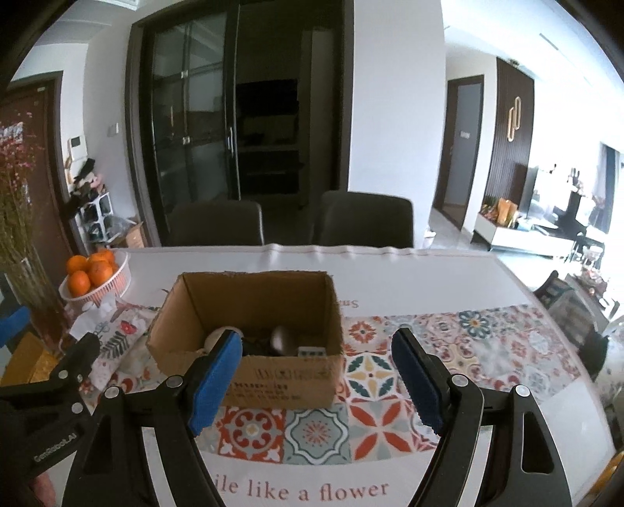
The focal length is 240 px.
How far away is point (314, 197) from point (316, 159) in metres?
0.28

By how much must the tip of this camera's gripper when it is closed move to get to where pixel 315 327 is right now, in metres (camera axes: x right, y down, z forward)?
(-0.001, 0.064, 0.276)

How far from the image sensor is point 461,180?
2.84 metres

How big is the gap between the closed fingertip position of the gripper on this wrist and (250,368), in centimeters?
14.5

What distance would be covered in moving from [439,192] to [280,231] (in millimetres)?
2594

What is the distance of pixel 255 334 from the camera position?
0.41 metres

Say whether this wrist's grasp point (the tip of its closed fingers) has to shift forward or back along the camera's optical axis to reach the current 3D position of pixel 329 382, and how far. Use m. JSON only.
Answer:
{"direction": "forward", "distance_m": 0.129}

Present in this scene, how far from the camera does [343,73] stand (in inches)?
42.07

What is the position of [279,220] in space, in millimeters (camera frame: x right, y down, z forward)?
(-409, -531, 2623)

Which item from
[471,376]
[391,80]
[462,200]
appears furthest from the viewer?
[462,200]

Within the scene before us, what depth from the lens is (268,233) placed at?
93.21 inches

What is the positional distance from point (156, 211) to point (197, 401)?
2005 mm

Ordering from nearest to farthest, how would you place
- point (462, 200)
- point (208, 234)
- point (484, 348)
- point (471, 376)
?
point (471, 376) → point (484, 348) → point (208, 234) → point (462, 200)

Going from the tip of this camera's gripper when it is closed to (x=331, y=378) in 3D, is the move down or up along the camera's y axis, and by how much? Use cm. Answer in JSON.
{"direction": "down", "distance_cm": 8.9}

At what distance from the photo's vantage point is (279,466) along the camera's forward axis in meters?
0.24

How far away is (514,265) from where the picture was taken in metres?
1.92

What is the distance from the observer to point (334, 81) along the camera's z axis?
1218mm

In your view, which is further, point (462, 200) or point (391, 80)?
point (462, 200)

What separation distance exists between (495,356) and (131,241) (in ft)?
6.92

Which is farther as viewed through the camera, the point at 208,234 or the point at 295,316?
the point at 208,234

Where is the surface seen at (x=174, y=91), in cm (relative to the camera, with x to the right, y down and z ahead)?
(-97.3, -122.0, 109.3)

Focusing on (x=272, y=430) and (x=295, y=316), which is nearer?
(x=272, y=430)

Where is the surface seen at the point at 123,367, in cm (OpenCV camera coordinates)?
(-37.6, 19.4, 32.7)

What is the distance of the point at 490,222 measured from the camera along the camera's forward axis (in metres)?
2.02

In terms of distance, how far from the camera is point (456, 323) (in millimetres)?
457

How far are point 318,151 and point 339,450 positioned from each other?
162.5 cm

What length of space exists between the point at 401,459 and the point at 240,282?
1.158 ft
